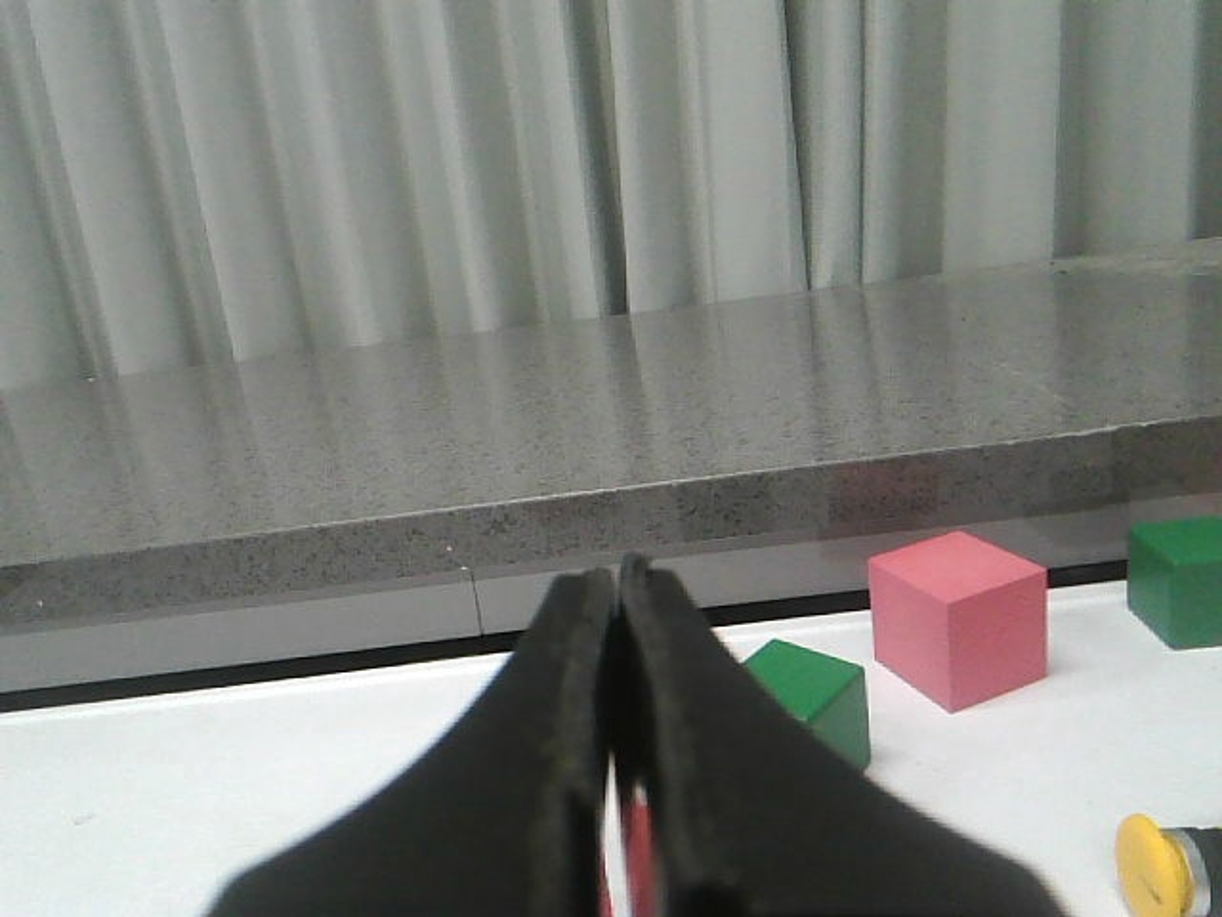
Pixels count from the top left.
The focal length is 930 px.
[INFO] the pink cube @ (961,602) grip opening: 8.3 cm
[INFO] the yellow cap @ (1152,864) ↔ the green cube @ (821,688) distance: 13.3 cm
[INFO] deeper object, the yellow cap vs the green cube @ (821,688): the green cube
